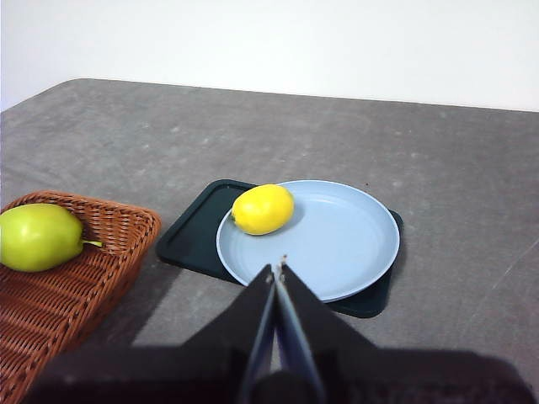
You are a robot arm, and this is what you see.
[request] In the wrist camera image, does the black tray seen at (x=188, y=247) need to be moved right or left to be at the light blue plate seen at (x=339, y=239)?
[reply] Right.
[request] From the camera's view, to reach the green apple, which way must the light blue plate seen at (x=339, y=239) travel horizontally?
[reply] Left.
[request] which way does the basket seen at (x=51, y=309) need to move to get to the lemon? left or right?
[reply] Right.
